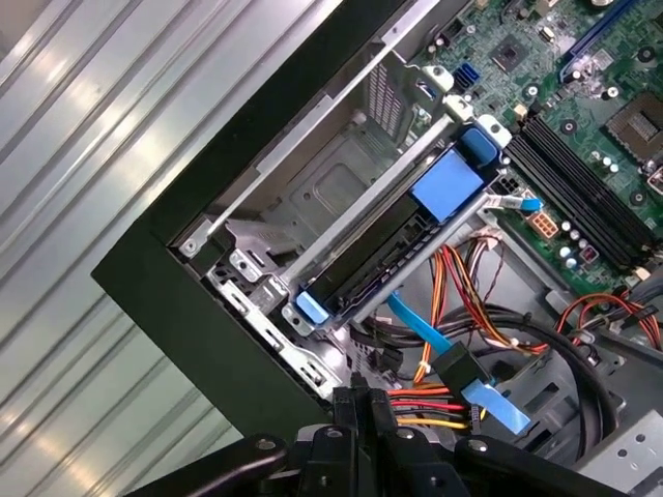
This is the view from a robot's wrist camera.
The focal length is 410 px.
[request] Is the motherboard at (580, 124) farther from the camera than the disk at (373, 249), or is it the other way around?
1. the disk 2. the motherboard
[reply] 2. the motherboard
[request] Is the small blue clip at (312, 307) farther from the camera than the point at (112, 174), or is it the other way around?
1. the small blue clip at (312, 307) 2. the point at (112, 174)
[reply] 2. the point at (112, 174)
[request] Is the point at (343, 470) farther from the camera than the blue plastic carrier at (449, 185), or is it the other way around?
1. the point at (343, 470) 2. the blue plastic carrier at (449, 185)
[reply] 2. the blue plastic carrier at (449, 185)
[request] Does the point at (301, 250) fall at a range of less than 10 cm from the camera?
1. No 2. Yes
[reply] 1. No
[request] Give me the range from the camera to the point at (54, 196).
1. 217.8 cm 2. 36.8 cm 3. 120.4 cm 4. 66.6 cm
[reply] 2. 36.8 cm
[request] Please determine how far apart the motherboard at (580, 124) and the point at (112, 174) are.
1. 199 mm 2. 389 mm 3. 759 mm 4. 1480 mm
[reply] 2. 389 mm
